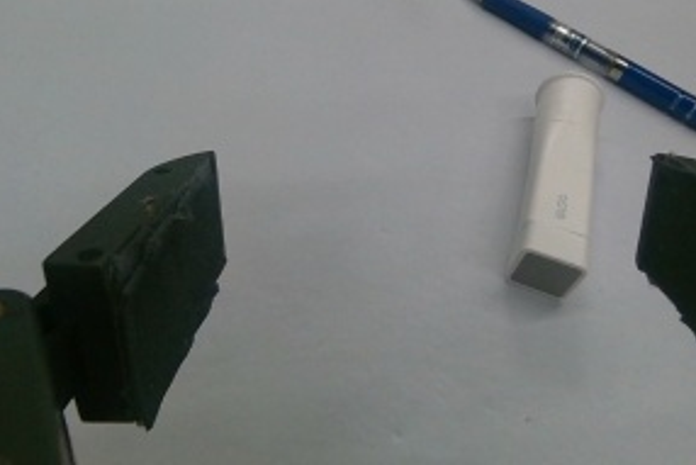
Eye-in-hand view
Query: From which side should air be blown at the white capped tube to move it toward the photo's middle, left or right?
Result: right
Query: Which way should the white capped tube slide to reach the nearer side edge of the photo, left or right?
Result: right
